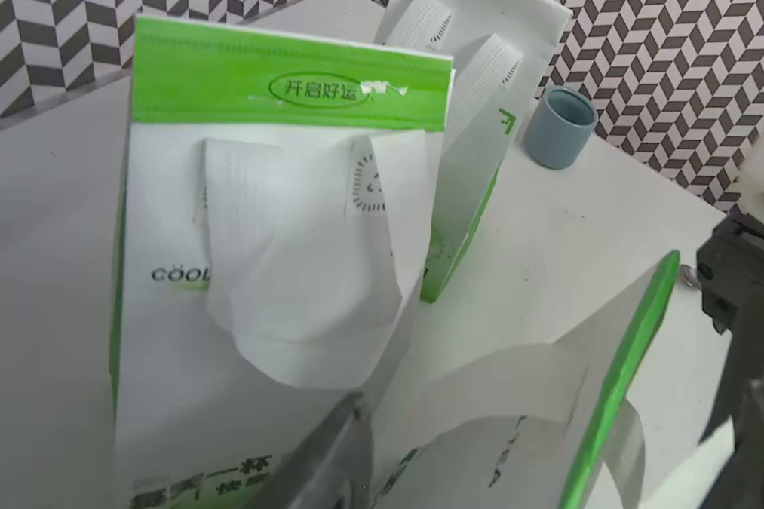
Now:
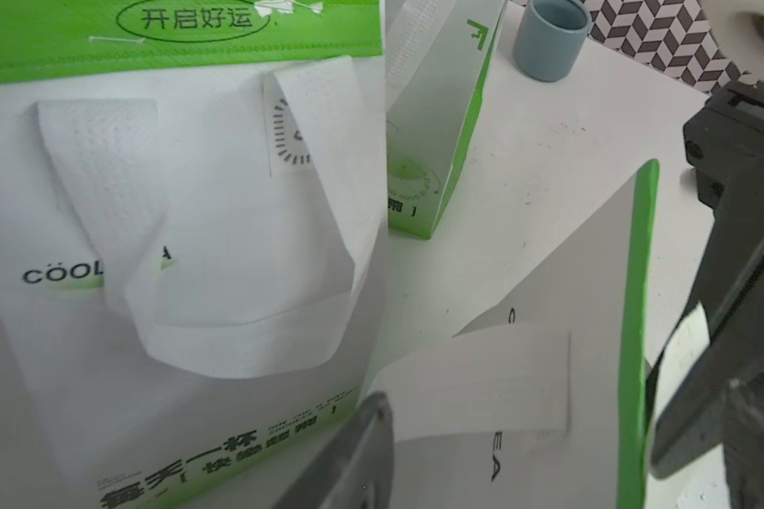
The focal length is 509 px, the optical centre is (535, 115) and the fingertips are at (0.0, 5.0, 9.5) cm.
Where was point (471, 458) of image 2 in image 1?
[476, 467]
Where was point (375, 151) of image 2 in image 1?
[426, 208]
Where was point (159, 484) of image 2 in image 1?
[179, 495]
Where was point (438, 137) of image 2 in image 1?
[458, 207]
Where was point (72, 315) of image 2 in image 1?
[176, 312]
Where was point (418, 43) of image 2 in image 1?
[457, 123]
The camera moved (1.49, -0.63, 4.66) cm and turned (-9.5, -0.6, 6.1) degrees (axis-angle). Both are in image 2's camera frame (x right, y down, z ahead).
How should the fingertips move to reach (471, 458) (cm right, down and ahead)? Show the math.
Match in image 1: (476, 467)
Lens distortion: small
With the camera's turn undone = (476, 467) rotated by (9.5, 0.6, -6.1) degrees = (517, 358)
Shift in y = 358 - 458 = -100 px
Pixels from centre = 358 - 115 = 243 px
Depth = (focal length * move down - pixels from centre * move ahead) / shift = (509 * (-0.63) - 243 * 4.66) / (-100) = (-320.67 - 1132.38) / (-100) = -1453.05 / (-100) = 14.5 cm
Right of the camera ≈ -1.9 cm
Down from the camera ≈ 9.1 cm
From the fingertips = (right, down, depth) - fingertips = (-1.9, 9.1, 14.5) - (0.0, 5.0, 9.5) = (-1.9, 4.1, 5.0) cm
Between the fingers? no
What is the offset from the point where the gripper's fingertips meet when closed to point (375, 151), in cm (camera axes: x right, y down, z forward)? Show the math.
Match in image 1: (426, 208)
Lens distortion: small
With the camera's turn undone = (426, 208) rotated by (9.5, 0.6, -6.1) degrees = (439, 133)
Shift in x = 439 - 375 = 64 px
Pixels from centre = 439 - 535 = -96 px
Depth = (focal length * move right - pixels from centre * move ahead) / shift = (509 * 1.49 - (-96) * 4.66) / 64 = (758.41 - (-447.36)) / 64 = 1205.77 / 64 = 18.8 cm
Right of the camera = (x - centre x) * depth / focal length = (375 - 535) * 18.8 / 509 = -5.9 cm
Down from the camera = (y - centre y) * depth / focal length = (151 - 115) * 18.8 / 509 = 1.3 cm
From the fingertips = (right, down, depth) - fingertips = (-5.9, 1.3, 18.8) - (0.0, 5.0, 9.5) = (-5.9, -3.7, 9.3) cm
Between the fingers? no
